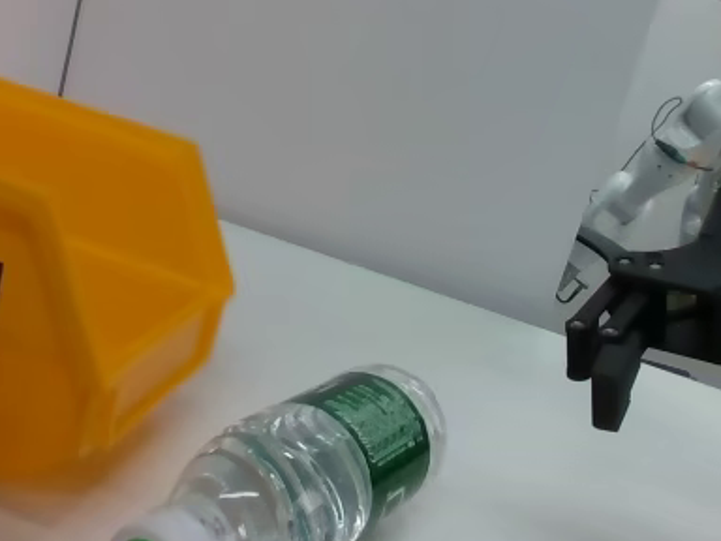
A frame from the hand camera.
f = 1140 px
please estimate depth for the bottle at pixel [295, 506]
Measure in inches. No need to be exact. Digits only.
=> 16
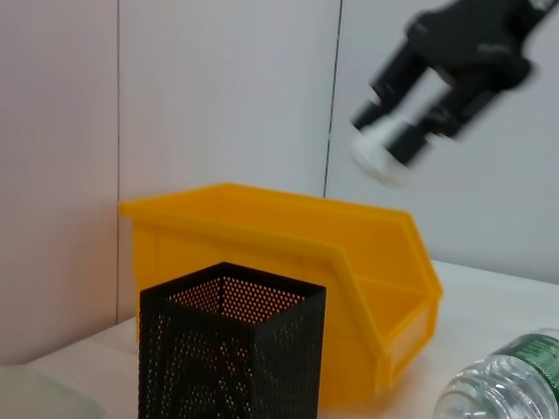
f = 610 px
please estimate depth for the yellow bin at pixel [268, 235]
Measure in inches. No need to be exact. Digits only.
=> 15
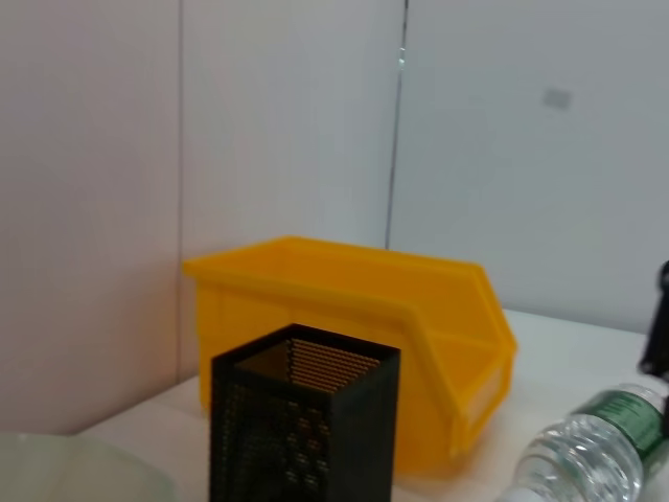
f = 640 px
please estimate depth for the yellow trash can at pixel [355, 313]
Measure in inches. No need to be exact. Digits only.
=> 16
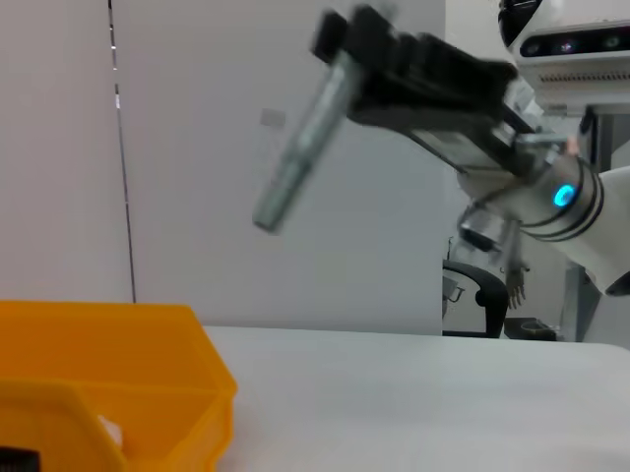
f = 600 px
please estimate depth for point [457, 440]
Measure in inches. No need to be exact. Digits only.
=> 18
